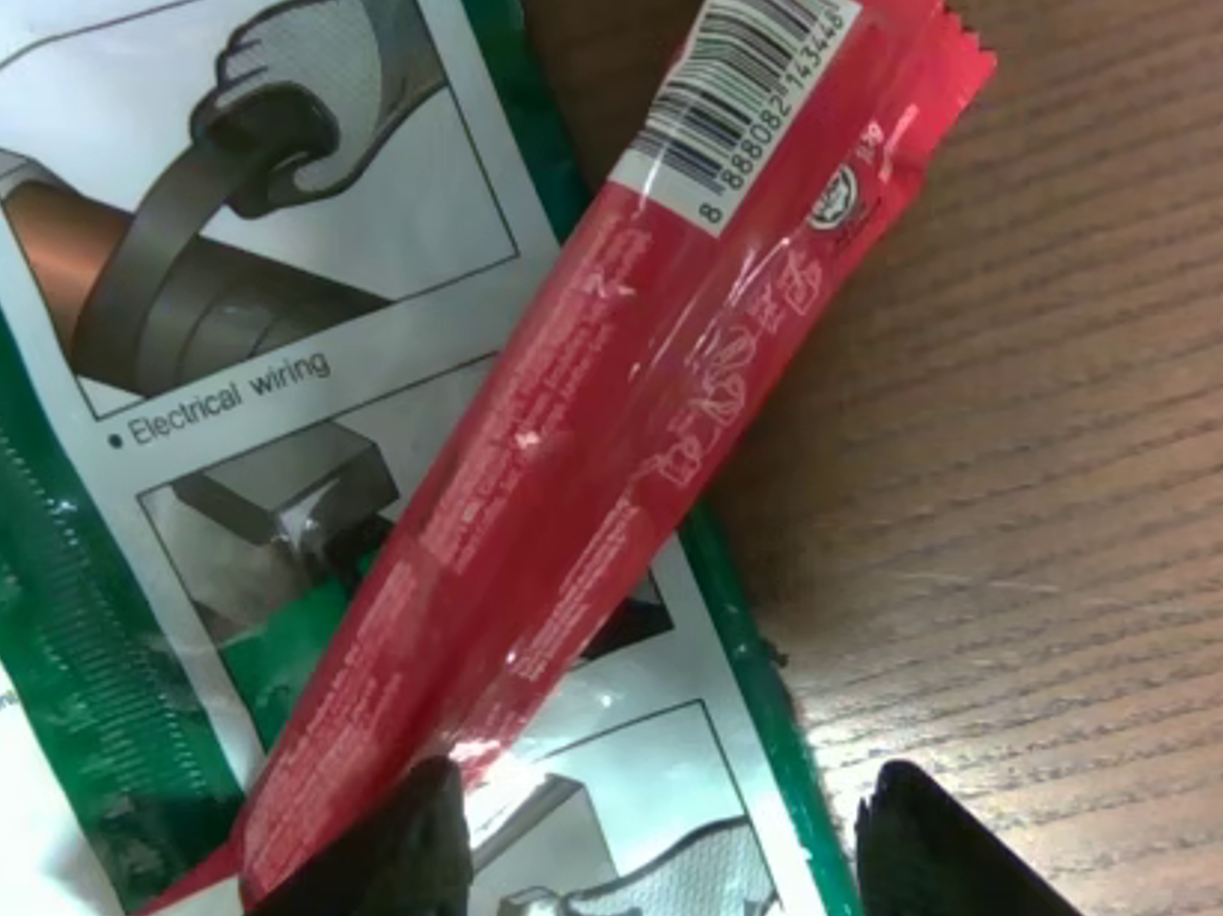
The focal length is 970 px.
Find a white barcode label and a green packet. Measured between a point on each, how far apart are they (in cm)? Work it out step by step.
White barcode label: pixel (778, 19), depth ≈ 9.7 cm
Green packet: pixel (96, 352), depth ≈ 10.5 cm
Difference in the image plane ≈ 8.0 cm
Depth difference = 10.5 - 9.7 = 0.8 cm
Total distance = √(difference in the image plane² + depth difference²) = √(8.0² + 0.8²) = 8.0 cm
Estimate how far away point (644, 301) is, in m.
0.10
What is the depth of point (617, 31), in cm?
11.1
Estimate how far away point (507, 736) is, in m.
0.11
